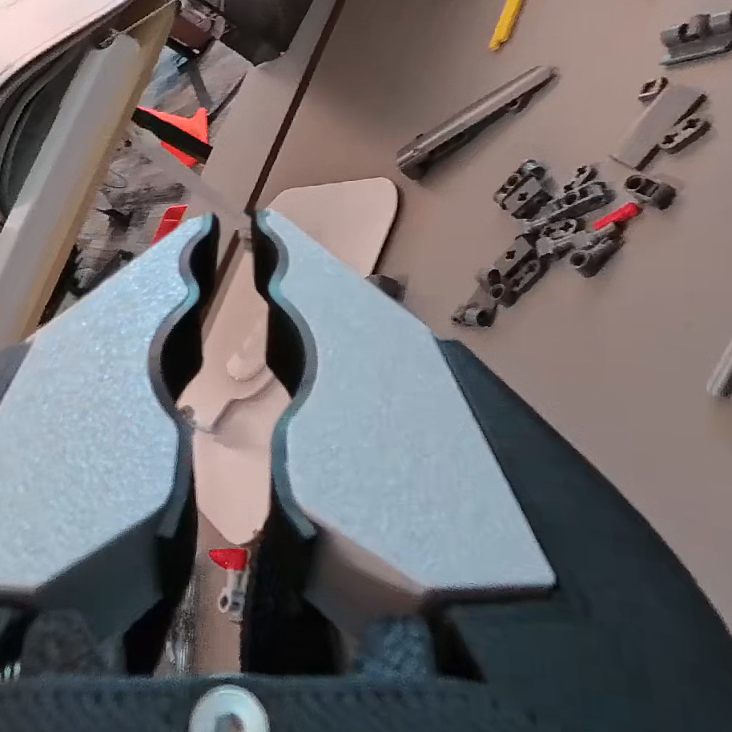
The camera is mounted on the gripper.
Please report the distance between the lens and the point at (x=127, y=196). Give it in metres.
4.104 metres, roughly.
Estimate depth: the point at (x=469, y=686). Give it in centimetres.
Roughly 5.9 centimetres.
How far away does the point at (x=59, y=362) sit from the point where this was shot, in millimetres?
Around 84 millimetres.
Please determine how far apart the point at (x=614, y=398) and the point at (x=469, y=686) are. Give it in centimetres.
I'd say 19.3 centimetres.
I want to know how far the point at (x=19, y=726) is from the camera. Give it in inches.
Looks like 1.9 inches.
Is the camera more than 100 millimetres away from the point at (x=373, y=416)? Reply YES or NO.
NO.
